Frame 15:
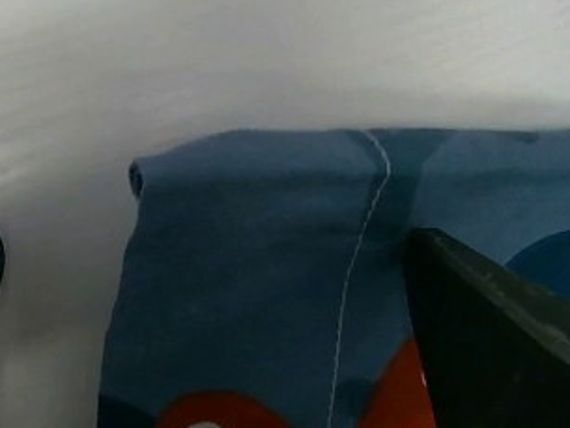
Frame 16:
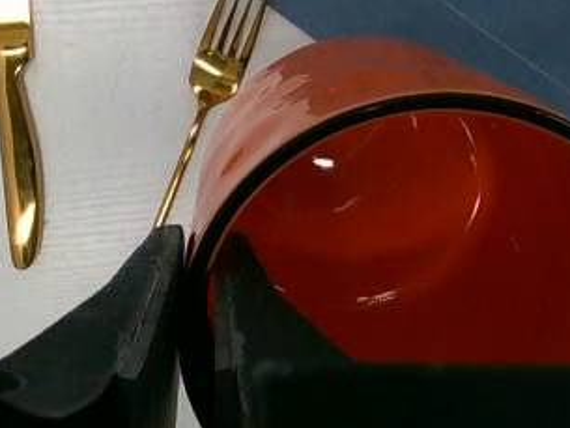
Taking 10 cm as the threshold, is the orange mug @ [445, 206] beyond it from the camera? Yes
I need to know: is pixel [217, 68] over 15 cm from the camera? Yes
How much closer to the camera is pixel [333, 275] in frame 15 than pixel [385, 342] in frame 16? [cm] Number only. 3.2
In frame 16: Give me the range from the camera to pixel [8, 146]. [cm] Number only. 33.4
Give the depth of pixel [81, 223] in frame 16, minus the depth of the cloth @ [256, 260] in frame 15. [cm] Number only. 19.3
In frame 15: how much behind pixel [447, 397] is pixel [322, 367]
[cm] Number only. 3.5
